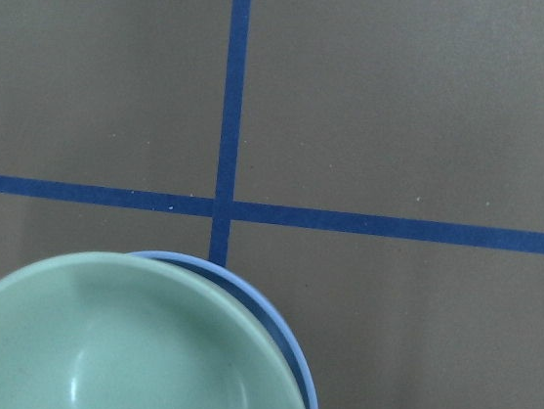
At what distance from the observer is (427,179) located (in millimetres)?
224

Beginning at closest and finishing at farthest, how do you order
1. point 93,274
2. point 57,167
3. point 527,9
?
1. point 93,274
2. point 527,9
3. point 57,167

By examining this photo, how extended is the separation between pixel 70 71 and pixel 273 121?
0.12 metres

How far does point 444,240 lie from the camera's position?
0.729ft

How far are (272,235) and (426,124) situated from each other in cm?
9.5

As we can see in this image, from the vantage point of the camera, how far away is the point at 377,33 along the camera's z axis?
22.9cm

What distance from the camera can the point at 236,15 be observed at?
24.0 centimetres

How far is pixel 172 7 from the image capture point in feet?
0.80

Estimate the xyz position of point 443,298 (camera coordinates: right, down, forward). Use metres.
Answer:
(0.084, 0.046, 0.222)

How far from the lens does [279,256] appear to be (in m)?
0.23

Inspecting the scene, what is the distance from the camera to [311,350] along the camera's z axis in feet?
0.76

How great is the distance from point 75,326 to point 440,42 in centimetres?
21.6

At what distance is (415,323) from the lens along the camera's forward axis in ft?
0.73

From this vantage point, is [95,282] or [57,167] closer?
[95,282]

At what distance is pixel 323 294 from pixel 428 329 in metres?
0.05

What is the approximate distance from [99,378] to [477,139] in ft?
0.68

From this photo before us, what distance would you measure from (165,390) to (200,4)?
0.20m

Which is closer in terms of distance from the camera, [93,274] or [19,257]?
[93,274]

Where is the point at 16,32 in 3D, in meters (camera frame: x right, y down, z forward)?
(-0.149, -0.100, 0.259)

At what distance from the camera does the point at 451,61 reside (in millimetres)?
223

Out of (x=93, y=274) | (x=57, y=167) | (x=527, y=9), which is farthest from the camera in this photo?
(x=57, y=167)

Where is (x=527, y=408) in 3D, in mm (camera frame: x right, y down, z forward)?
(122, 97, 215)

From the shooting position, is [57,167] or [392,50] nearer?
[392,50]
